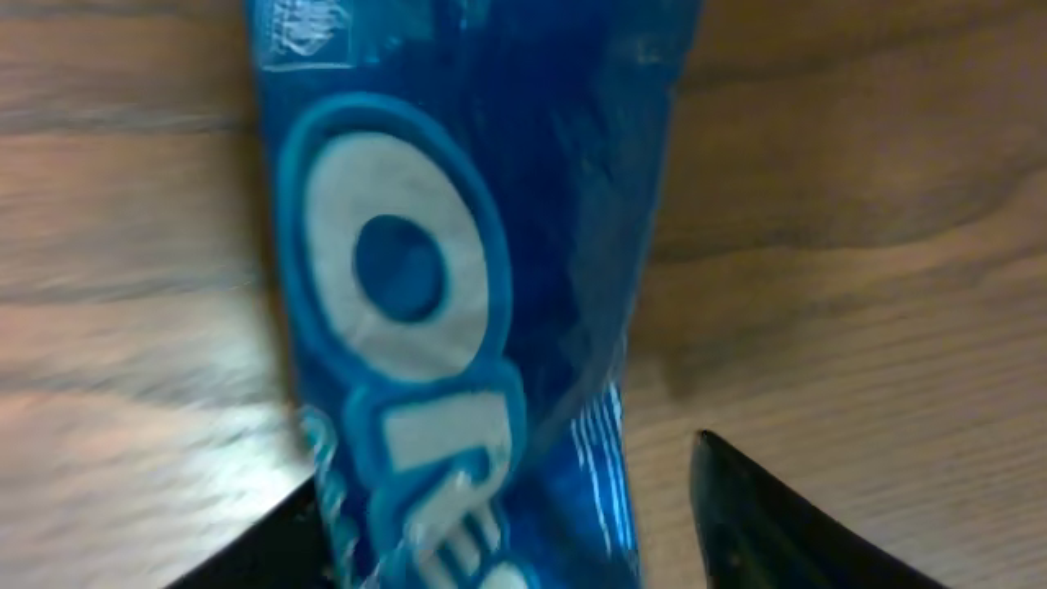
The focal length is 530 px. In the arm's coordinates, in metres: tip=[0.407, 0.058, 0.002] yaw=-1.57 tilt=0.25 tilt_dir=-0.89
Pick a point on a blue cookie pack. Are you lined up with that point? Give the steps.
Blue cookie pack: pixel (467, 215)
Spot straight below the gripper: (517, 487)
Offset right in the picture ≈ -0.009 m
Offset up in the picture ≈ 0.051 m
Picture right, in the arm's axes = (cos(yaw), sin(yaw)) = (cos(-1.57), sin(-1.57)) = (0.001, -1.000)
Picture up, in the arm's axes = (-sin(yaw), cos(yaw)) = (1.000, 0.001)
Move = offset right × picture right + offset up × picture up = -0.009 × (0.001, -1.000) + 0.051 × (1.000, 0.001) = (0.051, 0.009) m
New position = tip + move = (0.407, 0.058) + (0.051, 0.009) = (0.458, 0.067) m
Length of the move = √(0.051² + 0.009²) = 0.052 m
Lined up (within 0.02 m)? 0.052 ≥ 0.02, so no
